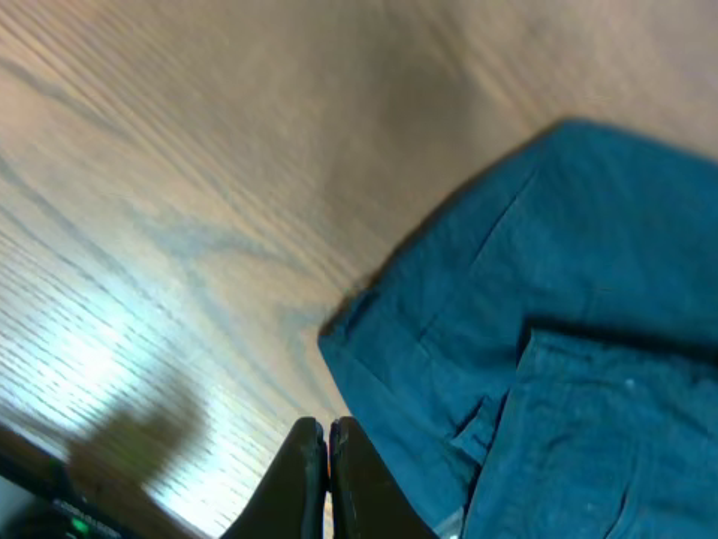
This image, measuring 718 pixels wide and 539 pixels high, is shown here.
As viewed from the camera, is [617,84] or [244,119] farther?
[617,84]

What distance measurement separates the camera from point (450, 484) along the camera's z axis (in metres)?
0.354

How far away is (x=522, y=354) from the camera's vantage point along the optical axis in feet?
1.196

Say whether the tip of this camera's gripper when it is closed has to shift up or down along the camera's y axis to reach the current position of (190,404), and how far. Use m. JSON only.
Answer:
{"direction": "down", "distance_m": 0.056}

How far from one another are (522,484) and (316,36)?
0.354 meters

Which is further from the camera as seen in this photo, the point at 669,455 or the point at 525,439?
the point at 669,455

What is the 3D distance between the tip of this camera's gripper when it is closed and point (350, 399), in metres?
0.249

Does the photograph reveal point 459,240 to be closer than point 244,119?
No

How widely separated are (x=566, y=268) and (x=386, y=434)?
0.600 feet

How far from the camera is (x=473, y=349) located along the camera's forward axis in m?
0.354

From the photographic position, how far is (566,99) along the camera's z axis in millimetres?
383

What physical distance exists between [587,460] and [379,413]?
0.560 ft

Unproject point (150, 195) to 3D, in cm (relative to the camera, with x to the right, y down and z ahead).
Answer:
(-13.6, -4.8, 30.7)

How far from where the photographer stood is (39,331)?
0.291 metres

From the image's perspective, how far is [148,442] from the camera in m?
0.309

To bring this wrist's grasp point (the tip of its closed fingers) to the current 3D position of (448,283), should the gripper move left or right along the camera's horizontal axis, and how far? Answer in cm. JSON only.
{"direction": "right", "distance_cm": 7.0}

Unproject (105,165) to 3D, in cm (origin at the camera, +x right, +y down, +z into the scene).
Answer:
(-16.2, -6.7, 30.0)

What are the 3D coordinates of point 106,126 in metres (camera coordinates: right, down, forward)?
(-0.162, -0.091, 0.300)

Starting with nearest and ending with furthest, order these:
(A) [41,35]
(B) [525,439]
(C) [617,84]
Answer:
(A) [41,35] < (B) [525,439] < (C) [617,84]

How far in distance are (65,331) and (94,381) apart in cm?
3.7

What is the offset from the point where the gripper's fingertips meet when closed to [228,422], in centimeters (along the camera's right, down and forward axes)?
(-8.2, 7.0, 22.7)

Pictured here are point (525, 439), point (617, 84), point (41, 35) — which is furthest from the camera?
point (617, 84)

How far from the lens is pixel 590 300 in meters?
0.382

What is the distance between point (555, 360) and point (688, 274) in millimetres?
136

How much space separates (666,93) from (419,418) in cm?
32.7

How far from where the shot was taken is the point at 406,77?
1.148 ft

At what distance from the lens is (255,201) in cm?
32.5
